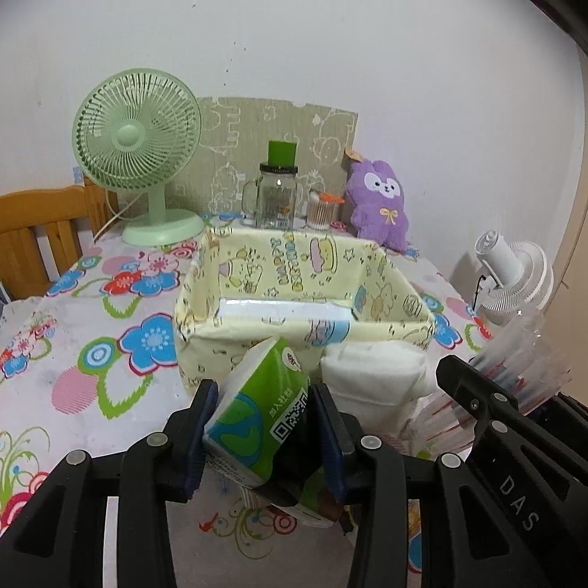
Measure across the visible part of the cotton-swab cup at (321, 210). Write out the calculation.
Actual size ≈ 6.8 cm
Edge pixels: (307, 208), (338, 214)
Apparent size = √((338 - 307)² + (214 - 208)²) = 32 px
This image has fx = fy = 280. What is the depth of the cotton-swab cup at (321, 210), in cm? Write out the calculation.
Distance from the camera = focal length × actual size / apparent size = 280 × 6.8 / 32 = 59.5 cm
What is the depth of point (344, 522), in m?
0.152
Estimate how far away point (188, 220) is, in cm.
52.8
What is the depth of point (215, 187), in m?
0.597
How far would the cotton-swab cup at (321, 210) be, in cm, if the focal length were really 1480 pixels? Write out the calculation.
Distance from the camera = focal length × actual size / apparent size = 1480 × 6.8 / 32 = 314.5 cm
